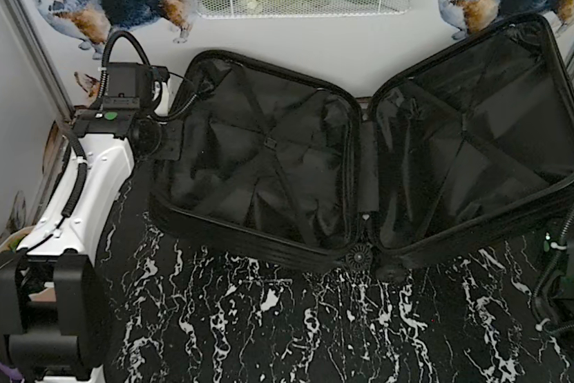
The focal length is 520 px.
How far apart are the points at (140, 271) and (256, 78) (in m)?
0.456
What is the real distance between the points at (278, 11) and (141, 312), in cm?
59.1
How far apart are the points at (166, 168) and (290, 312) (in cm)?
33.5
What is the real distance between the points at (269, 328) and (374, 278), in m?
0.211
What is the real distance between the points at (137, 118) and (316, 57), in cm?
65.9
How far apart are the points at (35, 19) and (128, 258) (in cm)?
54.0
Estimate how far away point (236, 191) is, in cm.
95.8
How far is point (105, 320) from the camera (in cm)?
51.7
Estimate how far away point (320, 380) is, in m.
0.843
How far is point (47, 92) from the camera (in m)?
1.188
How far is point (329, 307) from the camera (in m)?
0.922
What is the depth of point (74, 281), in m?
0.467
